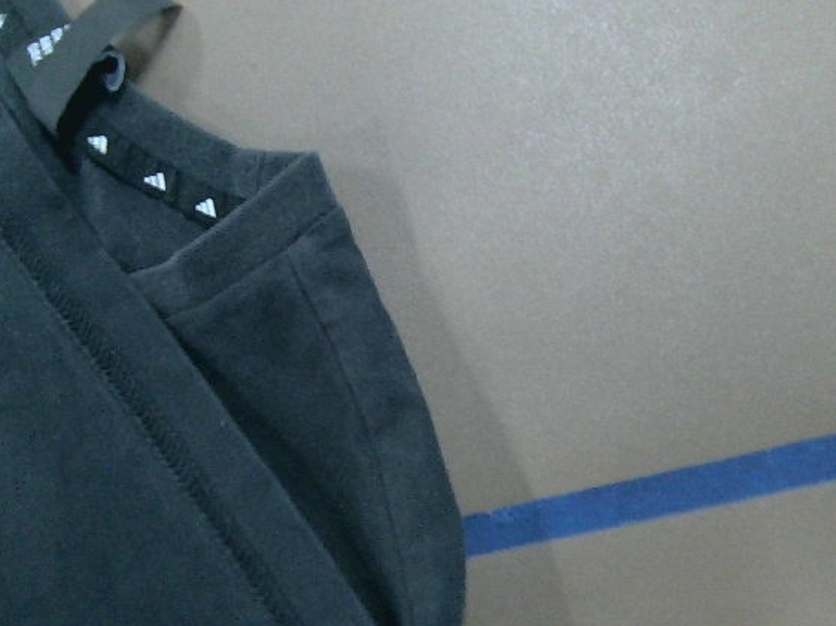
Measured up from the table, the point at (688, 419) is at 0cm.
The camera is 17cm above the table.
